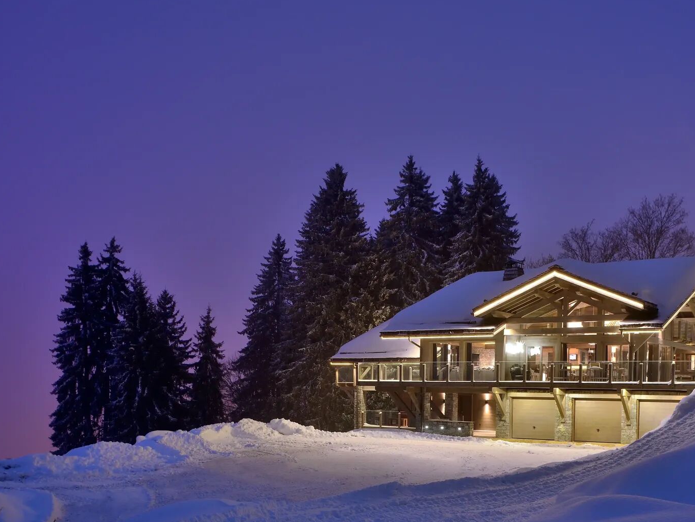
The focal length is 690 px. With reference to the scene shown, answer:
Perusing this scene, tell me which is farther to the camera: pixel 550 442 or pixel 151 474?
pixel 550 442

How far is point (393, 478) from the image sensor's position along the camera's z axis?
16.6 meters

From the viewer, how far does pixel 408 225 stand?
57445mm

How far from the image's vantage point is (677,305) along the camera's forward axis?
26574 millimetres

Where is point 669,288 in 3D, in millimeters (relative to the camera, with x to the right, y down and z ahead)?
(13541, 1183, 27918)

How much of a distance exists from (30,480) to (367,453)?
9893 millimetres

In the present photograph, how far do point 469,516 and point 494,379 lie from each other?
19.0 metres

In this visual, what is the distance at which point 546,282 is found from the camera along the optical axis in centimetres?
2899

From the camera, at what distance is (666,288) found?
2800 centimetres

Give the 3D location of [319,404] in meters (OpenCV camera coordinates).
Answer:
(-1.80, 9.63, 46.92)

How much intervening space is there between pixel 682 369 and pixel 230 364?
38.1 m

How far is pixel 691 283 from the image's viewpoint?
91.7ft

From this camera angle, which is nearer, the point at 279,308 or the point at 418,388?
the point at 418,388

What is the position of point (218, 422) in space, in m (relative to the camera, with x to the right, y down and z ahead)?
(-9.15, 11.53, 50.83)

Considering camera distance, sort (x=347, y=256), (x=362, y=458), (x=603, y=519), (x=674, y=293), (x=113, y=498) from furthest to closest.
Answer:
(x=347, y=256), (x=674, y=293), (x=362, y=458), (x=113, y=498), (x=603, y=519)

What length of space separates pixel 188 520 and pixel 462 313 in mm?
23999

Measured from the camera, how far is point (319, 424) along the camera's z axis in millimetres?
46507

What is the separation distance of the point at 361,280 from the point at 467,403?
17142mm

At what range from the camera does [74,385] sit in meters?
50.4

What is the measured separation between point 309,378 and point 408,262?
12.8 meters

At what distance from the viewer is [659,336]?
2952cm

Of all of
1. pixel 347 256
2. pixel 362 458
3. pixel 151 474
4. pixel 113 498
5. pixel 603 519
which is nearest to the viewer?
pixel 603 519

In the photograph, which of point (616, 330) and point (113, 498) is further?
point (616, 330)
